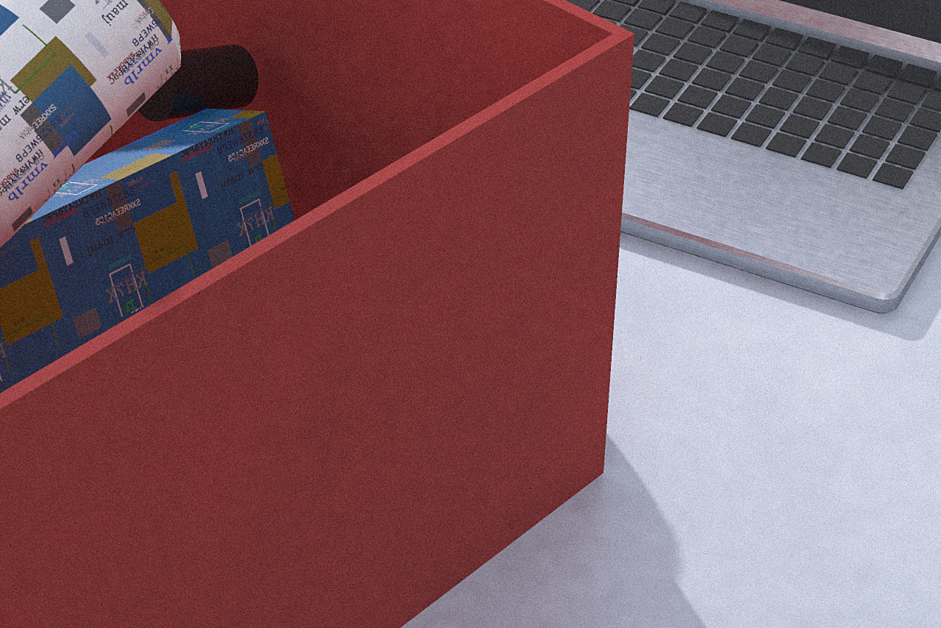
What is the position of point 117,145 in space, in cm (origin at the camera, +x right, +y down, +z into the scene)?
(-17.6, -8.4, 107.9)

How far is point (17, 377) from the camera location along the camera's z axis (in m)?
0.812

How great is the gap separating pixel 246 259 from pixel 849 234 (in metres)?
0.442

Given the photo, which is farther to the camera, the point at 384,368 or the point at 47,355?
the point at 47,355

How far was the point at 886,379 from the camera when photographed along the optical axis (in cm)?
98.2

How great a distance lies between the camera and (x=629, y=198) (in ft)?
3.502

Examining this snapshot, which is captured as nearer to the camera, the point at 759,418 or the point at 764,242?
the point at 759,418

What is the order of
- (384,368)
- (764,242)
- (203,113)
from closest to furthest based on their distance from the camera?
(384,368) → (203,113) → (764,242)

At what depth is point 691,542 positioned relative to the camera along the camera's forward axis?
2.952ft

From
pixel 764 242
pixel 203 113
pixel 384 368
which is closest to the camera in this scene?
pixel 384 368

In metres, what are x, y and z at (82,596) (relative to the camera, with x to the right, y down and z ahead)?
(-0.125, 0.091, 0.698)

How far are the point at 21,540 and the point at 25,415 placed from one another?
0.047 m

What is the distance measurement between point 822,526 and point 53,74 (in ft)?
1.239

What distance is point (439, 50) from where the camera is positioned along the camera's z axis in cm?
86.7

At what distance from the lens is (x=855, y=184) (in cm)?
107.9

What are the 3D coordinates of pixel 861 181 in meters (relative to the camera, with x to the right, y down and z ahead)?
(0.195, -0.066, 1.081)

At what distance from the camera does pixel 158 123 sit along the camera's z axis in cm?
104.3

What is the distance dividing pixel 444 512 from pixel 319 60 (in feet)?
0.690

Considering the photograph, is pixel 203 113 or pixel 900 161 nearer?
pixel 203 113

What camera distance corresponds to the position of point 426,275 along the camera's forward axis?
762 millimetres

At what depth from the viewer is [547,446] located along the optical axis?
884 mm

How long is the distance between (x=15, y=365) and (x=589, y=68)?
241 mm

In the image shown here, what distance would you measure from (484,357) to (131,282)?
0.472ft
